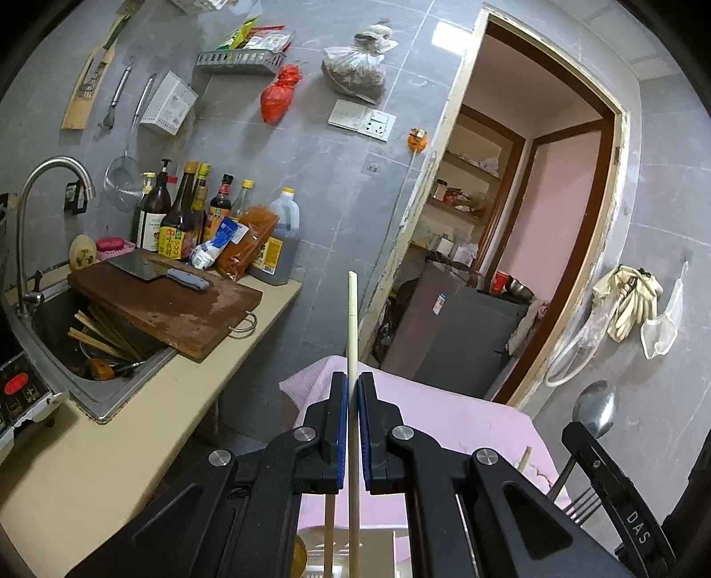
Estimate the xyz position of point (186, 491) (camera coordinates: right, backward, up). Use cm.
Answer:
(-4.3, -5.0, -4.7)

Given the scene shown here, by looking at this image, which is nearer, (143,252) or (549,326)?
(143,252)

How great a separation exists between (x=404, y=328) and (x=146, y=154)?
1.514 m

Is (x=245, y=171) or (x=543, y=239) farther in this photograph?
(x=543, y=239)

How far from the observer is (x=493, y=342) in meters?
1.228

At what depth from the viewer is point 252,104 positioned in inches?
23.43

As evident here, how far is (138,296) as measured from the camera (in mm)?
366

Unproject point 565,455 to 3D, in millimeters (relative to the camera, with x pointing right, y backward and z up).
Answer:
(773, -652, -524)

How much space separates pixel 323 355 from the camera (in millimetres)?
868

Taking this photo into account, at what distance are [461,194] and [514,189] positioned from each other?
17.07 inches

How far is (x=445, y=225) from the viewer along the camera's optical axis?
1.978m

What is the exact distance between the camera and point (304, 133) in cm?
62.8

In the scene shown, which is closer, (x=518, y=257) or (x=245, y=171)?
(x=245, y=171)

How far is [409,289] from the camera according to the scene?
1723mm

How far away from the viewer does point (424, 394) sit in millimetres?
471

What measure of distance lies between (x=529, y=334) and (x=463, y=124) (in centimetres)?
166.4

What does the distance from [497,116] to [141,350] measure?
2406 mm

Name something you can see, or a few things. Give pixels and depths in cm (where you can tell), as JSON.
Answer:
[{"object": "light-coloured holder", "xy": [381, 537], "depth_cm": 12.5}, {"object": "spoon", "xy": [594, 408]}, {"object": "chopstick", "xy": [353, 320]}, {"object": "grey tiled wall", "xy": [337, 187], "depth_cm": 68.3}]
